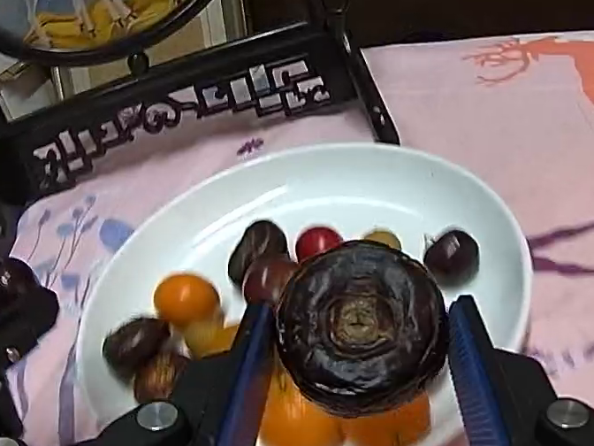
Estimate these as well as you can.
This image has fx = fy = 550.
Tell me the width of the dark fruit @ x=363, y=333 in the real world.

Width-wise, the dark fruit @ x=363, y=333 comes in at 39 millimetres.

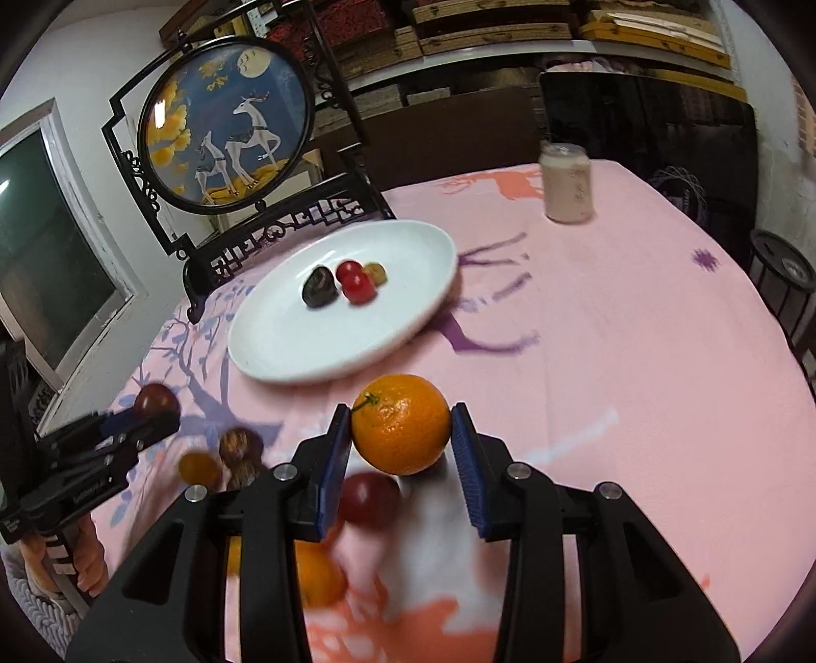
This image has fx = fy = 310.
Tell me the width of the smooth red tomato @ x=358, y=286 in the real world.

Width-wise, the smooth red tomato @ x=358, y=286 comes in at 32 millimetres.

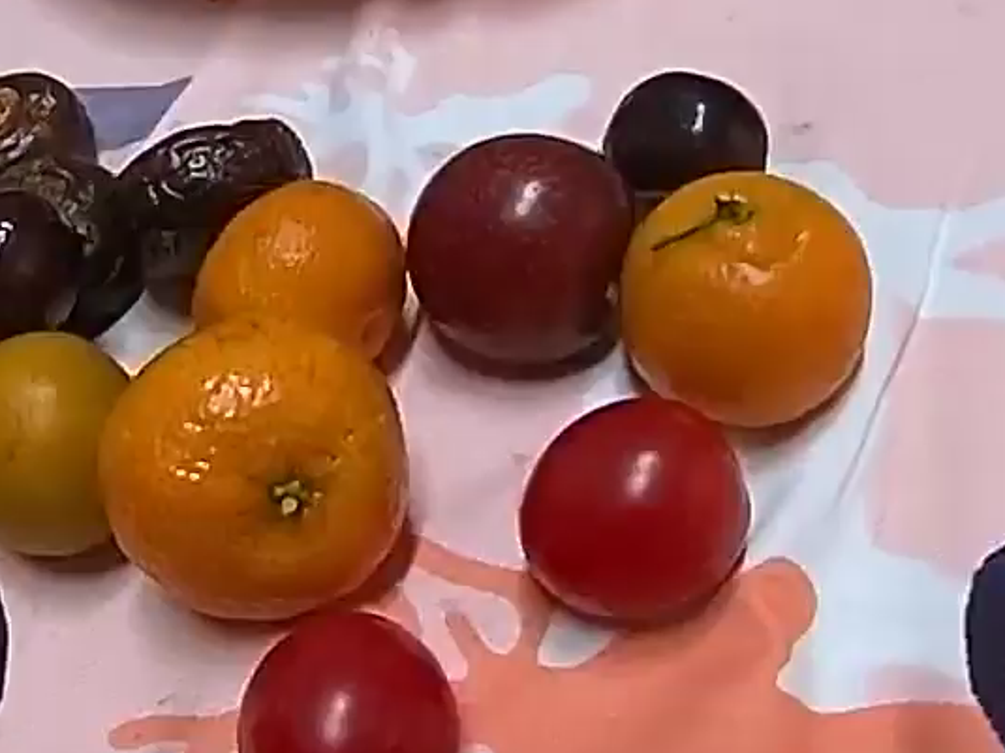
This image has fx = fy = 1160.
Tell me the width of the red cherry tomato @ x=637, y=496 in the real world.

Width-wise, the red cherry tomato @ x=637, y=496 comes in at 32 millimetres.

